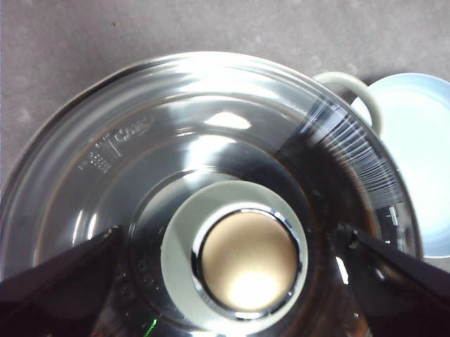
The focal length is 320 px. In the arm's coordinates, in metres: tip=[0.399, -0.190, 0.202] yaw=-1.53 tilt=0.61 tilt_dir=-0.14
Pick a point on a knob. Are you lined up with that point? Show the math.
Knob: at (246, 258)
Where the gripper would land if it went straight down: (230, 233)
Gap right in the picture ≈ 0.002 m
Gap up in the picture ≈ -0.009 m
Picture right, in the arm's axes = (cos(yaw), sin(yaw)) = (cos(-1.53), sin(-1.53)) = (0.041, -0.999)
Picture up, in the arm's axes = (-sin(yaw), cos(yaw)) = (0.999, 0.041)
Move = gap right * picture right + gap up * picture up = 0.002 * (0.041, -0.999) + (-0.009) * (0.999, 0.041) = (-0.009, -0.002) m
Target = tip + move = (0.399, -0.190) + (-0.009, -0.002) = (0.390, -0.192) m
Distance to move = sqrt((-0.009)^2 + (-0.002)^2) = 0.009 m
Lined up (within 0.02 m)? 0.009 < 0.02, so yes
